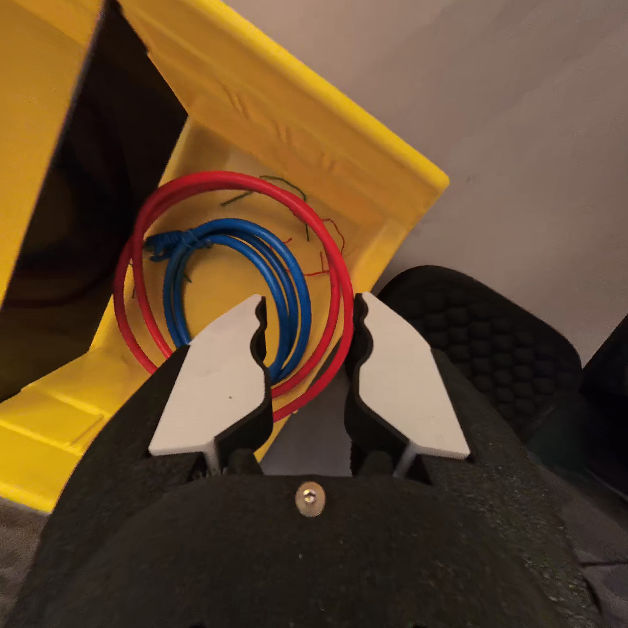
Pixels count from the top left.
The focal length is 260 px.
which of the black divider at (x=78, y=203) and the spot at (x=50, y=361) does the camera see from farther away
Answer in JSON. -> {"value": "spot at (x=50, y=361)"}
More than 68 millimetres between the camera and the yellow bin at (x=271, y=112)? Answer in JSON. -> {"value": true}
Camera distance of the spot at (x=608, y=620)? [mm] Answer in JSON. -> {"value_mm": 1472}
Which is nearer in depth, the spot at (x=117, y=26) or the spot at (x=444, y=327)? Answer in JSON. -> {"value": "spot at (x=117, y=26)"}
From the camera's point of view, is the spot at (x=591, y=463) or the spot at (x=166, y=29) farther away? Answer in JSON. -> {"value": "spot at (x=591, y=463)"}
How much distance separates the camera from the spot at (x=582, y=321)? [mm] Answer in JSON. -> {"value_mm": 217}
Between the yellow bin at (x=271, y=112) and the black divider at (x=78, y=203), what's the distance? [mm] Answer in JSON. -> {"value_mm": 100}
